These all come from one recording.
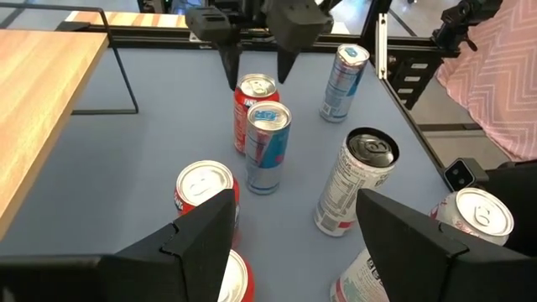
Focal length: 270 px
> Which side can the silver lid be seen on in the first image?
right
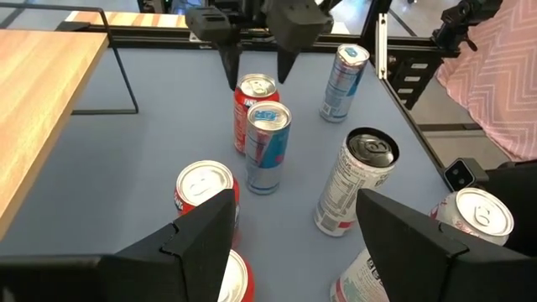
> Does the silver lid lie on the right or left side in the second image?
right
